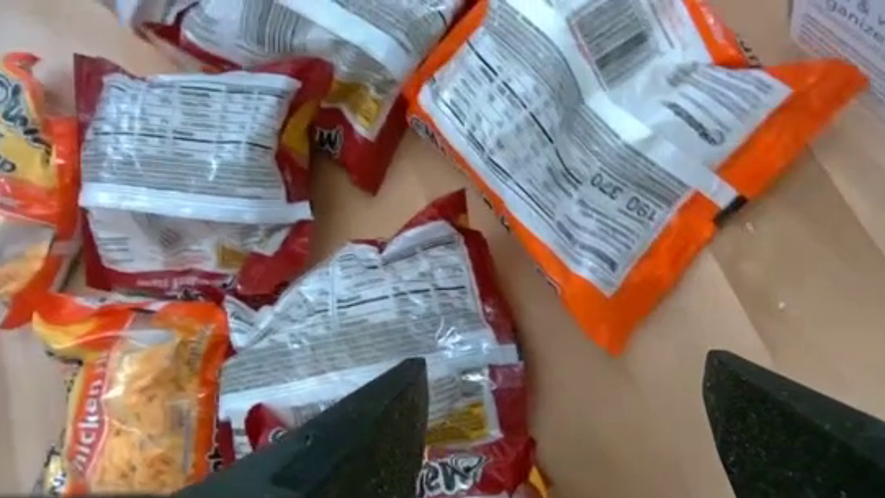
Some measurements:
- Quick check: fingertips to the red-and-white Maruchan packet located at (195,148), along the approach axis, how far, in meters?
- Around 0.136 meters forward.
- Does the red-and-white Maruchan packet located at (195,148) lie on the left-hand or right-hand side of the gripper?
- The answer is left.
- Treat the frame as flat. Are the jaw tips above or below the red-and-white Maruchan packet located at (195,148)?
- The jaw tips appear below the red-and-white Maruchan packet located at (195,148) in the frame.
